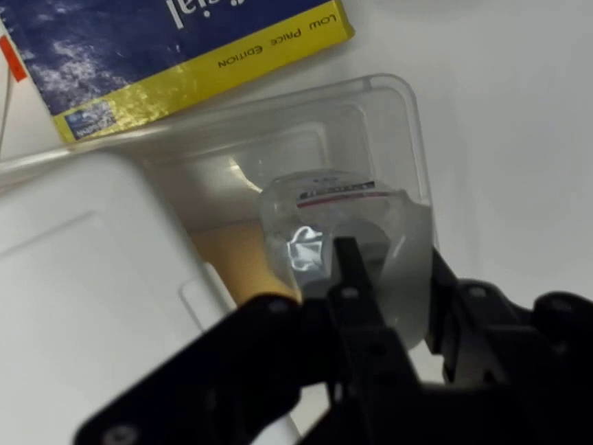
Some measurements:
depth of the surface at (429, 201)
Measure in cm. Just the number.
39.1
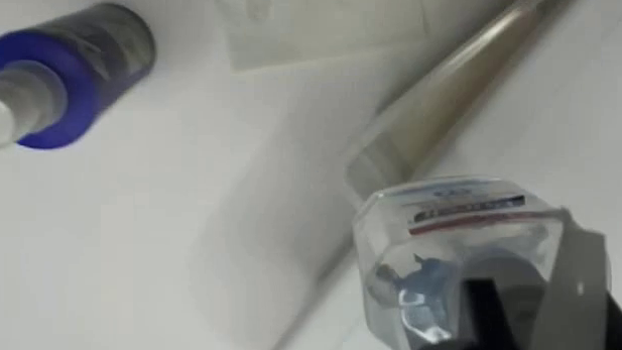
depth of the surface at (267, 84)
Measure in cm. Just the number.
47.4
